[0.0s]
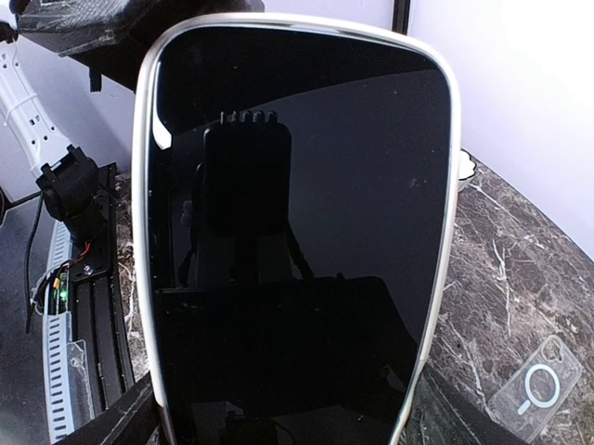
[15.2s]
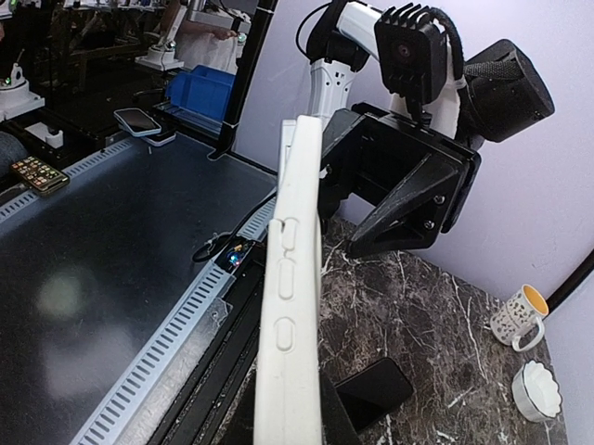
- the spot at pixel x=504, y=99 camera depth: 18.1 centimeters
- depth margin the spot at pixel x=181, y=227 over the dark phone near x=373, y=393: 45.0 centimeters
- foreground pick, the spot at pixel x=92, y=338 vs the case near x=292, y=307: the case near x=292, y=307
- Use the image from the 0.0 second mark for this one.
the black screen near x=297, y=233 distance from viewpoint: 7.3 centimeters
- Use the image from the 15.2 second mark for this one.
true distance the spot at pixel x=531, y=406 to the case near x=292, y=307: 64.1 centimeters
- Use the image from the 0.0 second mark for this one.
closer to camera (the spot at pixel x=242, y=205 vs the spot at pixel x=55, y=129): the spot at pixel x=242, y=205
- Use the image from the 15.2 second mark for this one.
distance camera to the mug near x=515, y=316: 52.6 centimeters
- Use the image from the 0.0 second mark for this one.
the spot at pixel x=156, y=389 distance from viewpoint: 7.0 centimeters
